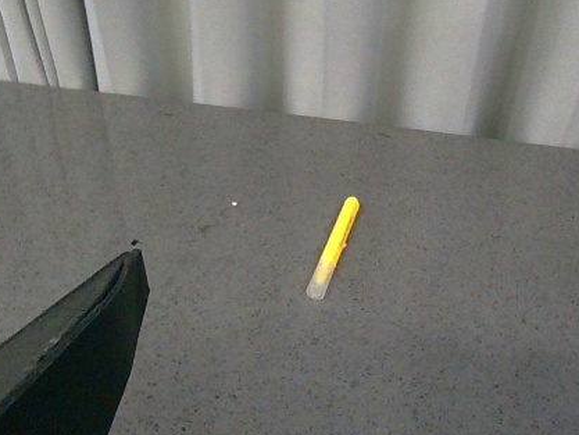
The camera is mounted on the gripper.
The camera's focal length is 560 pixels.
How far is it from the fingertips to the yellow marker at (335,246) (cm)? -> 39.5 centimeters
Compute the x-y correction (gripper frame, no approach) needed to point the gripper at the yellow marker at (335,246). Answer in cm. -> right 1.0 centimeters, down 24.4 centimeters
